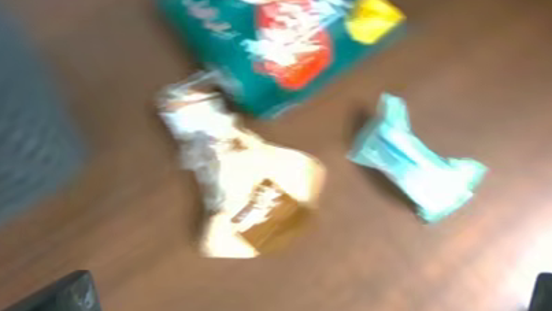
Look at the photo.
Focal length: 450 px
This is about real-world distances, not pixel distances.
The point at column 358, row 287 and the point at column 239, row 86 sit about 23.5 centimetres from each other.
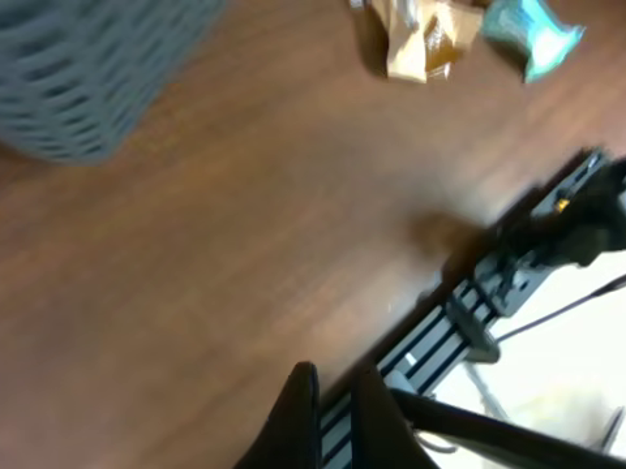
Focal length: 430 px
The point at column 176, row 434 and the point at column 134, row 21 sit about 31.0 centimetres from each other.
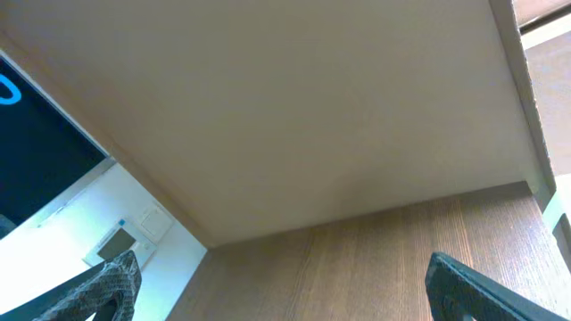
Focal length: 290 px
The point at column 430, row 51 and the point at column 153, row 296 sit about 81.1 centimetres from each other.
